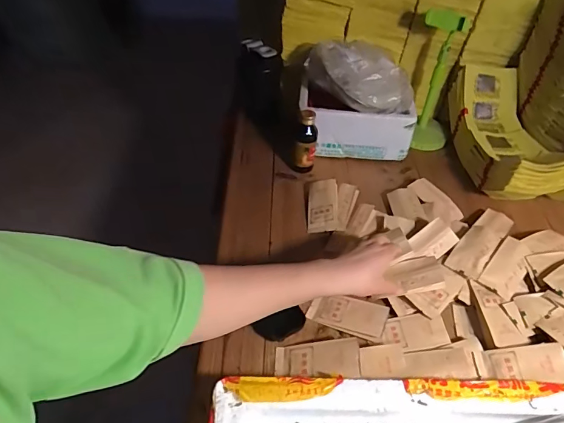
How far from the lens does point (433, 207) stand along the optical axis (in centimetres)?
69.7

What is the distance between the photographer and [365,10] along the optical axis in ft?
2.562

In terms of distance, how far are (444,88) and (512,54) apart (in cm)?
15.6

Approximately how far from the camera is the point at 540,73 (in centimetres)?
76.2

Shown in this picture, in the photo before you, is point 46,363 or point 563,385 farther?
point 563,385

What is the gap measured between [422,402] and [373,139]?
49.7 centimetres

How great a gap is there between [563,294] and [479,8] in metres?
0.584

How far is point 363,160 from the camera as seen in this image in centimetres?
83.5

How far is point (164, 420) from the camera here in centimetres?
54.6

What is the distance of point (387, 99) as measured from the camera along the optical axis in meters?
0.733

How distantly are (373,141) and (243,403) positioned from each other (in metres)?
0.540

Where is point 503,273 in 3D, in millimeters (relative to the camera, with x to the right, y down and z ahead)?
(343, 95, 587)

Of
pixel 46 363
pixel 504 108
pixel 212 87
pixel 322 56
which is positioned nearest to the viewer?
pixel 46 363

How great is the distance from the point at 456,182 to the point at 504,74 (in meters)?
0.282

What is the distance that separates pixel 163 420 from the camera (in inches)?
21.51

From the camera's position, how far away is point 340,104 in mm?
764

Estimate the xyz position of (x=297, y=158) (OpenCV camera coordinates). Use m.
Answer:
(0.033, -0.103, 0.770)

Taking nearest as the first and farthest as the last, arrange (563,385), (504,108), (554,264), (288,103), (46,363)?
1. (46,363)
2. (563,385)
3. (554,264)
4. (504,108)
5. (288,103)

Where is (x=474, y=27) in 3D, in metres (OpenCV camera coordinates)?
(0.408, -0.389, 0.803)

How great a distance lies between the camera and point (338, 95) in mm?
757

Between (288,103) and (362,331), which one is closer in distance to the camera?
(362,331)

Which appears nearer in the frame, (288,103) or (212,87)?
(288,103)

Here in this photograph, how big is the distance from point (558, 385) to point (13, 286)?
0.553 metres
